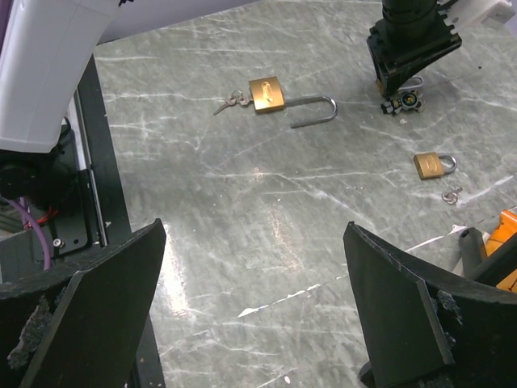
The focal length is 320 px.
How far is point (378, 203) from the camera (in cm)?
44.2
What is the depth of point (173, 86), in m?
0.517
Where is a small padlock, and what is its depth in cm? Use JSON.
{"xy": [430, 167], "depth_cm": 44.8}
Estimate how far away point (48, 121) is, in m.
0.310
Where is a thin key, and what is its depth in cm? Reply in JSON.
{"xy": [230, 101], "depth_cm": 50.4}
